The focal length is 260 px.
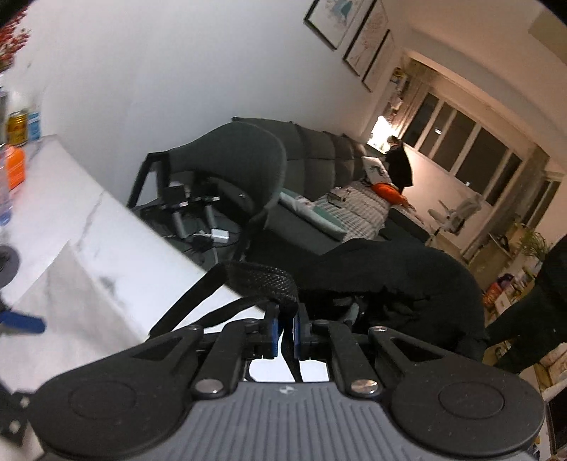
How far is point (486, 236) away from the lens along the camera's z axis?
3569mm

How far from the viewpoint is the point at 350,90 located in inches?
81.53

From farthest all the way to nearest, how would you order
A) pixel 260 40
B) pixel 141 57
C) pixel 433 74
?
1. pixel 433 74
2. pixel 260 40
3. pixel 141 57

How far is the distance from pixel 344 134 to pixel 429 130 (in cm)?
215.5

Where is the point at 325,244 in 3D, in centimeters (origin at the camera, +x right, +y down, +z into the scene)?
(14.8, -0.1, 100.6)

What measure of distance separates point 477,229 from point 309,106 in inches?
149.18

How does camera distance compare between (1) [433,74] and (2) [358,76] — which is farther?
(1) [433,74]

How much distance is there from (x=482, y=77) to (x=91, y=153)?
12.790ft

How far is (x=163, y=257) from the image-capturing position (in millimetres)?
345

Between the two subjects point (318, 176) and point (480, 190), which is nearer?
point (318, 176)

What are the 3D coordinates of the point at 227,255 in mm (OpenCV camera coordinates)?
(-208, 38, 920)

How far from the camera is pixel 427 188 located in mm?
3959

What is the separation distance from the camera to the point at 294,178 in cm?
151.7

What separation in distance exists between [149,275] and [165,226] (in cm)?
61.9

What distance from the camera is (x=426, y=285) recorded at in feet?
2.069

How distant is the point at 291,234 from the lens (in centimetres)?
98.6

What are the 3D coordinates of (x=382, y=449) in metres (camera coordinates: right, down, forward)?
(0.020, 0.042, 0.039)

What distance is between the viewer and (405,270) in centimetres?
60.5

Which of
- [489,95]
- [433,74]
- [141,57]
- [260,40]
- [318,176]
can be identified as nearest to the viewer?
[141,57]

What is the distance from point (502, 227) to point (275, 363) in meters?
4.884

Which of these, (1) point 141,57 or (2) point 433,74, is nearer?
(1) point 141,57

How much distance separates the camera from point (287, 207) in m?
1.095

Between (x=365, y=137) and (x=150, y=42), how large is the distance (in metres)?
3.325
